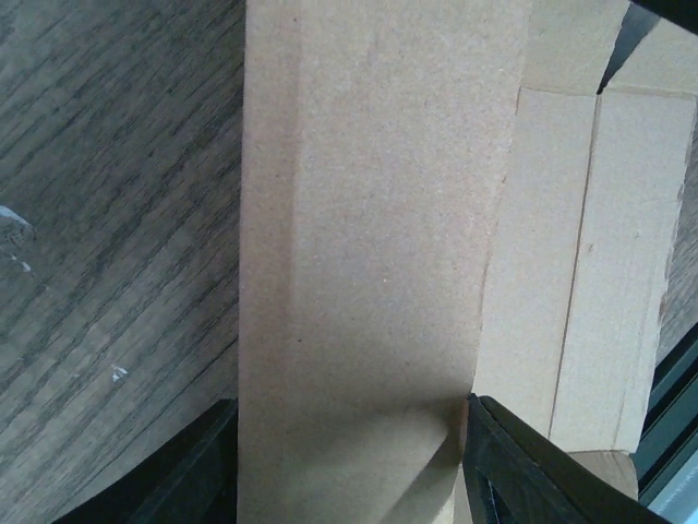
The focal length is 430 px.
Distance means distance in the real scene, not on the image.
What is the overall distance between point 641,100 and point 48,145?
0.768 ft

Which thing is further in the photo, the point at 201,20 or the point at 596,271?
the point at 596,271

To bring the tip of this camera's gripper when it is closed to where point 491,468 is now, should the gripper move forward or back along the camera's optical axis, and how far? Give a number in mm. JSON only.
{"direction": "back", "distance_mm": 19}

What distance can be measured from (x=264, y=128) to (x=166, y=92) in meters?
0.098

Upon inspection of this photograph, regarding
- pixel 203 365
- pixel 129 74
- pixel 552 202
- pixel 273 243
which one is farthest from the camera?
pixel 552 202

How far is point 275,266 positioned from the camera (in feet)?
0.230

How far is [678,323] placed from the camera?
0.744 feet

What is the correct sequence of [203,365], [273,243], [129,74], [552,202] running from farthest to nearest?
[552,202], [203,365], [129,74], [273,243]

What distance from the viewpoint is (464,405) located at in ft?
0.281

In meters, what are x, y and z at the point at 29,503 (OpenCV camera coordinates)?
(-0.118, 0.087, 0.155)

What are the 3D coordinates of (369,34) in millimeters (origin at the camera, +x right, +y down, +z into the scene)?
(3, -37, 68)

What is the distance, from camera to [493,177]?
7.7cm

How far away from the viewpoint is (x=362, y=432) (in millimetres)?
80

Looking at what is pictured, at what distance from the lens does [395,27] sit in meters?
0.069

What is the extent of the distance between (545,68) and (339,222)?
15.2 cm

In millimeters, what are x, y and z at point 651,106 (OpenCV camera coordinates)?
(133, -71, 188)

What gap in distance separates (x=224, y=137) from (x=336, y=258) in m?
0.099

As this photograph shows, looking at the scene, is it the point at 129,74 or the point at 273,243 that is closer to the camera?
the point at 273,243

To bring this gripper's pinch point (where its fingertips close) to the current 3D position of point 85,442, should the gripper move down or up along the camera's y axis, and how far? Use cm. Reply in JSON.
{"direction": "down", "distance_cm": 3.1}

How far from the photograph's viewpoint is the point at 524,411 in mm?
196

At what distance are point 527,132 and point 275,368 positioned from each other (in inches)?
6.11

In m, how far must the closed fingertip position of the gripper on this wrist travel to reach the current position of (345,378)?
0.024

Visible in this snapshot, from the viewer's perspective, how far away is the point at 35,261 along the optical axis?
0.141 m

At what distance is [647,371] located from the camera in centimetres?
21.5

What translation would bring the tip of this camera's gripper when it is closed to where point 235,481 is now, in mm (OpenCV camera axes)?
(-24, 7, -13)

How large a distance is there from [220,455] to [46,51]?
13.6 cm
